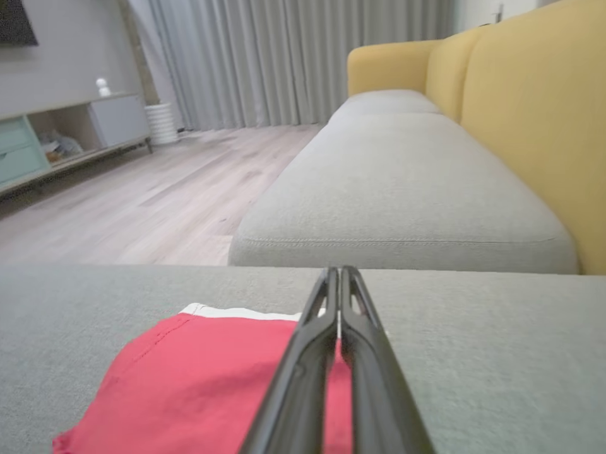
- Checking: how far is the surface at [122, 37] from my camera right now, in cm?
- 309.0 cm
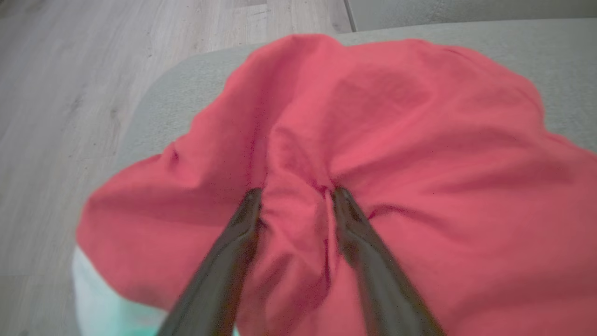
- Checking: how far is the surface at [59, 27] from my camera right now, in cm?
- 93.9 cm
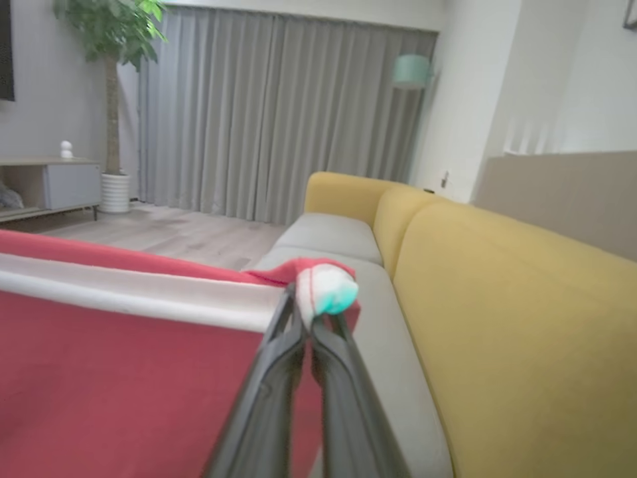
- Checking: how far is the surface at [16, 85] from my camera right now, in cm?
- 223.5 cm
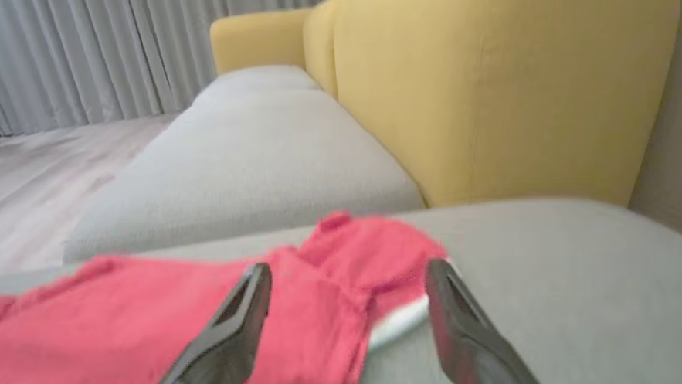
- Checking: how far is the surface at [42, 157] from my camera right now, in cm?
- 250.2 cm
